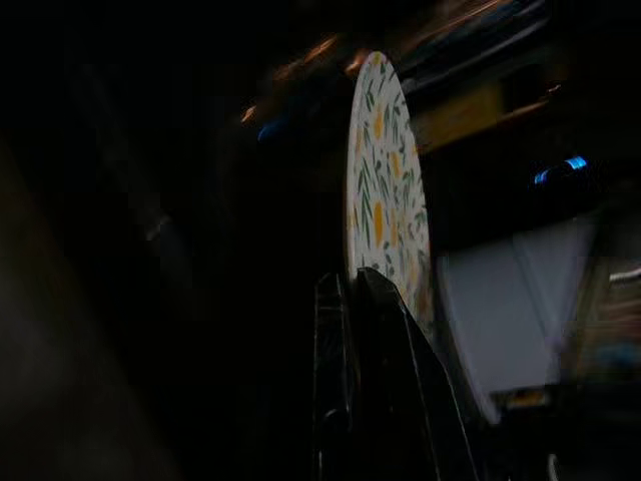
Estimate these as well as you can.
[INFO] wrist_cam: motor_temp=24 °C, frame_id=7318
1. Where along the depth axis is the plate at (386,210), counting from the camera? Report lengths in metres.
0.162 m
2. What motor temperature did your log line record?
The log line recorded a motor temperature of 24 °C.
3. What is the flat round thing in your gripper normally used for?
Serving food
4. Find out if pixel (331,337) is farther than 0.2 m from the camera
True or false?
false
5. Depth of pixel (375,180) from the viewer? Report lengths in metres.
0.151 m
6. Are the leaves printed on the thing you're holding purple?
No, the printed leaves are green.
7. In this image, is pixel (375,289) over 0.13 m away from the camera? True or false?
false
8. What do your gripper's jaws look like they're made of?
They look like dark plastic or metal, though the photo is too dim to be certain.
